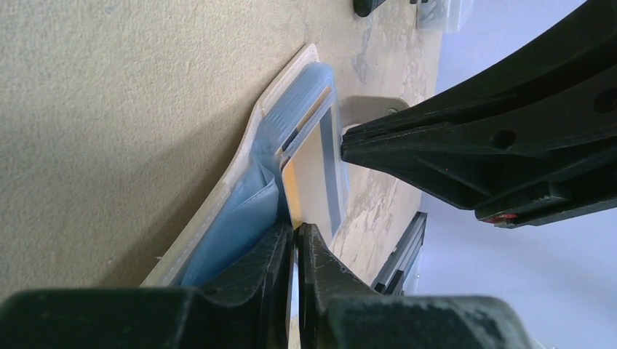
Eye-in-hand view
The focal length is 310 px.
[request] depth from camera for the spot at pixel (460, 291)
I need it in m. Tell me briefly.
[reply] About 0.655m.
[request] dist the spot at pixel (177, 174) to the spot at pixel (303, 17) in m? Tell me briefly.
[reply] About 0.104m.
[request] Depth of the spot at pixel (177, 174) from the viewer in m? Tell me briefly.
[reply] Somewhere near 0.109m.
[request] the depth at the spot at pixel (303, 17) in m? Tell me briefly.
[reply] Maybe 0.159m.
